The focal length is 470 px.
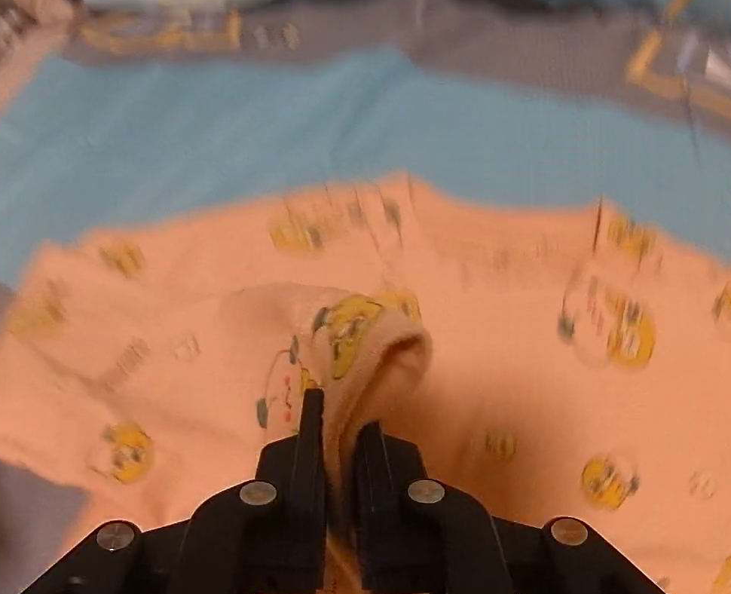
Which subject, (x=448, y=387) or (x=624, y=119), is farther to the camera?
(x=624, y=119)

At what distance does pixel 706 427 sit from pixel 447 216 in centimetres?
16.6

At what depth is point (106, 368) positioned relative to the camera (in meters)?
0.201

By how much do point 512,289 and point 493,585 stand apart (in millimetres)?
167

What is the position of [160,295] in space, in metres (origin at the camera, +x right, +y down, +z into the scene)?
(-0.106, 0.000, 0.225)

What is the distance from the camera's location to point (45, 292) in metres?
0.222

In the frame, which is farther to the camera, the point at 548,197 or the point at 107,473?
the point at 548,197

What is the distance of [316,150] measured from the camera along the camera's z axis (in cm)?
27.2

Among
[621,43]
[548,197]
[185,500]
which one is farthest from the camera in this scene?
[621,43]

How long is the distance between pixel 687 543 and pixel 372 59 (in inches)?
13.32

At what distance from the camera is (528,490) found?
0.531 feet

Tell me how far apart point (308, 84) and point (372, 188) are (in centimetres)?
11.5

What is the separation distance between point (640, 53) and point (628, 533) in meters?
0.354

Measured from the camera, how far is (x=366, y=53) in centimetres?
30.7

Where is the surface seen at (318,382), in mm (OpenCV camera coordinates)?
(-10, 19, 103)

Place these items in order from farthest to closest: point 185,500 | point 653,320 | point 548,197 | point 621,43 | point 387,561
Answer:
point 621,43
point 548,197
point 653,320
point 185,500
point 387,561

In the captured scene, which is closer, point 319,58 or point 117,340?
point 117,340

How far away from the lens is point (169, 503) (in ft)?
0.551

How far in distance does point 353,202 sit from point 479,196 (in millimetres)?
69

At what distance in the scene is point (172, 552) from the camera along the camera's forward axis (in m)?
0.065

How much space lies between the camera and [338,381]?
9.9 cm

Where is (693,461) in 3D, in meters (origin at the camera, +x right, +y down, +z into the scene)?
(0.141, 0.070, 0.154)

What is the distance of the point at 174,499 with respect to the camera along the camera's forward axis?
0.169 metres
